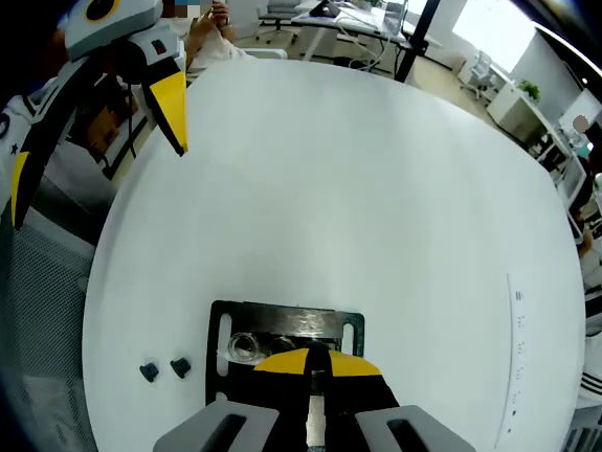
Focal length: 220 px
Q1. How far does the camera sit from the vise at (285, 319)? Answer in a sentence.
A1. By my estimate, the vise at (285, 319) is 14.4cm from the camera.

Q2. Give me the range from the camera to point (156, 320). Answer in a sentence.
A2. Relative to the camera, point (156, 320) sits at a depth of 17.0cm.

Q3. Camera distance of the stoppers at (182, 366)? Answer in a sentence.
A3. The range from the camera to the stoppers at (182, 366) is 14.7cm.

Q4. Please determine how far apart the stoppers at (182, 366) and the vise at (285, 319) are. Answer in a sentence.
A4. The real-world distance between the stoppers at (182, 366) and the vise at (285, 319) is approximately 11.1cm.

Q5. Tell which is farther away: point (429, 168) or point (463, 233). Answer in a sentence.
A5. Comparing point (429, 168) with point (463, 233), the object at greater depth is point (429, 168).

